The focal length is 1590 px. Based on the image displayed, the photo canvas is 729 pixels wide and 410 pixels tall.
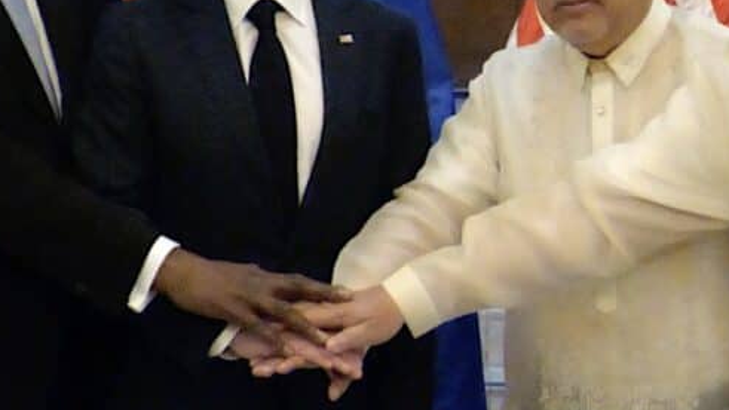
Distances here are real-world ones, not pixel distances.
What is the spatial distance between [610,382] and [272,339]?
403mm

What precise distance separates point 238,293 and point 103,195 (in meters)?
0.20

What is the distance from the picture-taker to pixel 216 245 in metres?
1.87

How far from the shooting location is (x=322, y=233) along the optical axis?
1910mm

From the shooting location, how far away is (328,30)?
193 centimetres

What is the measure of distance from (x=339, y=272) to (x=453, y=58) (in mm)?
5328

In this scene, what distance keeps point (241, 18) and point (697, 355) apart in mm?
674

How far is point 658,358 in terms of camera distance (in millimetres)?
1860

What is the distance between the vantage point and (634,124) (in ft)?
6.23

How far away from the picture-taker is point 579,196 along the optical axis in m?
1.84

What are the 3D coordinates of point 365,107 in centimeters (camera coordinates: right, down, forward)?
(0, -12, 192)

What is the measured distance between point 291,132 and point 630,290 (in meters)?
0.44

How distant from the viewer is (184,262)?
1795mm

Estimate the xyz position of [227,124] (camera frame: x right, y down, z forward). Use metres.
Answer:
(-0.16, -0.09, 1.86)

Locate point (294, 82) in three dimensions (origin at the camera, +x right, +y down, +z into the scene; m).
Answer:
(-0.08, -0.15, 1.92)

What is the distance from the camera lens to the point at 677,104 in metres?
1.83

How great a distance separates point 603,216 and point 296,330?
0.37 meters

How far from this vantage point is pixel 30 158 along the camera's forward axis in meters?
1.82
